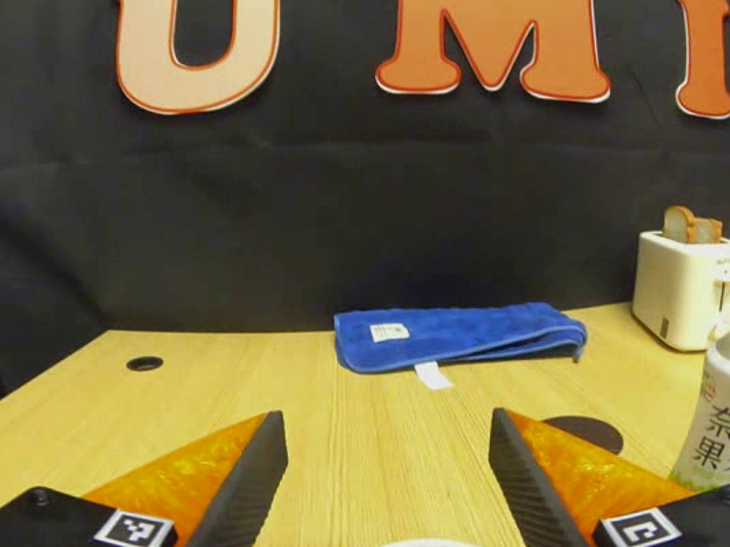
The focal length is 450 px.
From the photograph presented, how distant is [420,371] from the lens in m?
0.555

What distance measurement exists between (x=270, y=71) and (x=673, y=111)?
2.003 ft

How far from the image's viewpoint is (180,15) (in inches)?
19.61

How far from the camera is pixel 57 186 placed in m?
0.558

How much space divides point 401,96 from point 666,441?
575mm

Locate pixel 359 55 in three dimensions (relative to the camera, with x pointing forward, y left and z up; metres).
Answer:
(0.532, 0.011, 0.340)

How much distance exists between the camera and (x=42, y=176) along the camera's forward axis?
0.544 meters

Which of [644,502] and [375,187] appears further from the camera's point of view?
[375,187]

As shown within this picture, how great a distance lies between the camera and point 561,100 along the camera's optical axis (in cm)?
53.2

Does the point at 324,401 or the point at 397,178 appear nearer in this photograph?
the point at 324,401

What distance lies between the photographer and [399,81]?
21.39 inches

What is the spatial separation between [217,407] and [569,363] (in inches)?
17.60

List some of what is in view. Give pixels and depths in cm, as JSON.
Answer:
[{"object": "table", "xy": [382, 419], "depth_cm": 44.7}]

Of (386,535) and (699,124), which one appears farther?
(699,124)

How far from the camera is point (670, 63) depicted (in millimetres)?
479

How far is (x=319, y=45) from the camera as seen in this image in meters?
0.525

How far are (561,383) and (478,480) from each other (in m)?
0.211

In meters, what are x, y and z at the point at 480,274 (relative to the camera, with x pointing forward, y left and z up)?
(0.649, -0.177, -0.004)
